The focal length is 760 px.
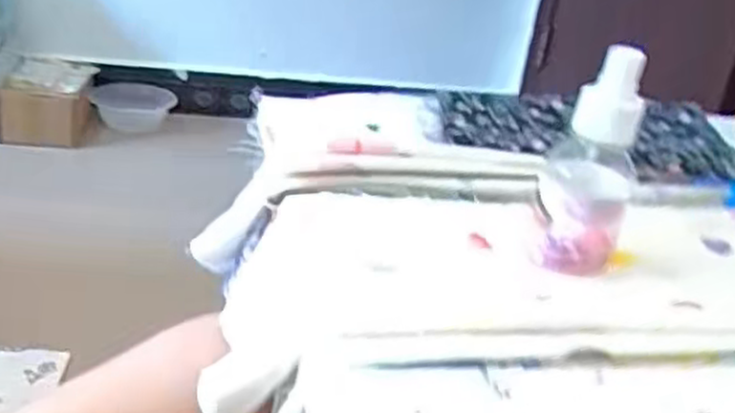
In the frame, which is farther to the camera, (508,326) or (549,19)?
(549,19)

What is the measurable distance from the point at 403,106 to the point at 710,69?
93.3 centimetres

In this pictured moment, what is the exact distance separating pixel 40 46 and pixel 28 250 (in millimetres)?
686

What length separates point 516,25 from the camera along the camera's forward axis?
217.0 cm

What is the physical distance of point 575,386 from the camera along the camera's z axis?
0.326 meters

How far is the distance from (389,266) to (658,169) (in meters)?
0.216

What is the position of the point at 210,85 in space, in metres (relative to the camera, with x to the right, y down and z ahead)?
(-0.424, -0.327, 2.054)

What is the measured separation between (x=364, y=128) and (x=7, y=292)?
1.134 metres

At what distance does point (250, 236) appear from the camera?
17.99 inches

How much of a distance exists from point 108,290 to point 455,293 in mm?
1235

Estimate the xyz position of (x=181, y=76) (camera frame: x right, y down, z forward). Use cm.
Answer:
(-50.4, -35.3, 205.3)

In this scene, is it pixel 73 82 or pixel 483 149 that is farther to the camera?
pixel 73 82

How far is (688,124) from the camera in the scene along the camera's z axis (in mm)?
533

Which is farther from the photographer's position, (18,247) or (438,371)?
(18,247)

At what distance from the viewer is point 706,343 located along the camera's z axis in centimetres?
36.8

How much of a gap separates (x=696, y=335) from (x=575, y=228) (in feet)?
0.245

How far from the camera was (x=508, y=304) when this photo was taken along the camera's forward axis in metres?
0.373

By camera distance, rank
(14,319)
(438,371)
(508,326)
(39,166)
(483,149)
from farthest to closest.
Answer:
(39,166), (14,319), (483,149), (508,326), (438,371)

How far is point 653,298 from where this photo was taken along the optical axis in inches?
15.66

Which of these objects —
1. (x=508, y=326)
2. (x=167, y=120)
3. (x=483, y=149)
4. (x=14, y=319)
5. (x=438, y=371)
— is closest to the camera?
(x=438, y=371)

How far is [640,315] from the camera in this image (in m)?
0.382

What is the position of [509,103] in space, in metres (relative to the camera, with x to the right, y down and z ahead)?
(0.101, -0.073, 0.549)

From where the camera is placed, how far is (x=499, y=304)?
372mm
